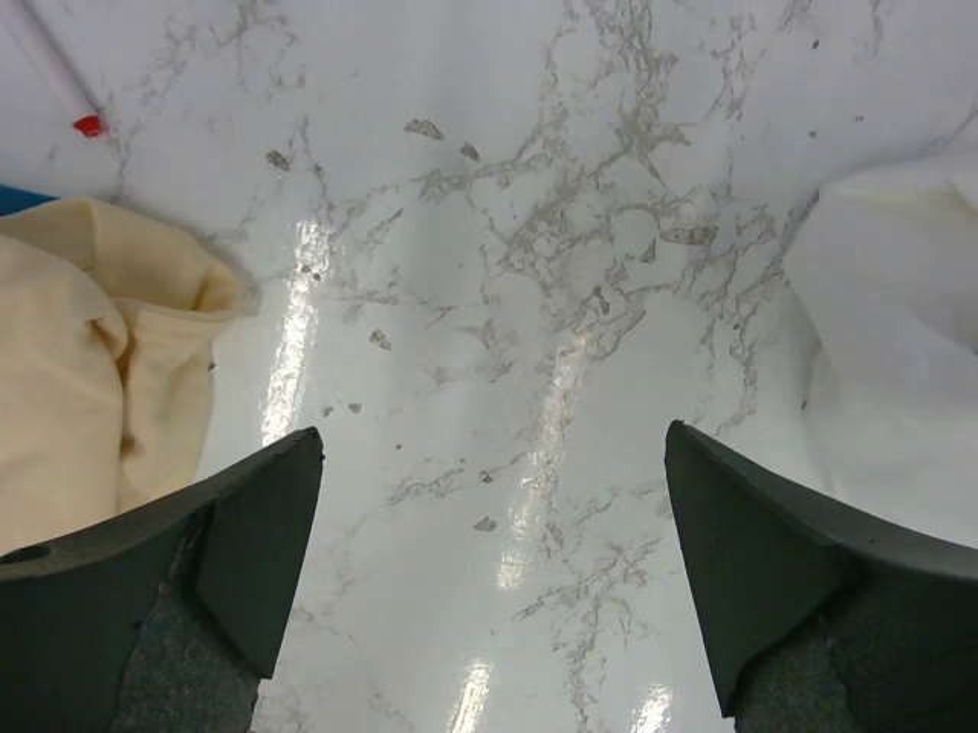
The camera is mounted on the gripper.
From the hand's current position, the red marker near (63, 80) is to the left.
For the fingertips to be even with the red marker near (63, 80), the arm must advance one hundred forty-seven millimetres.
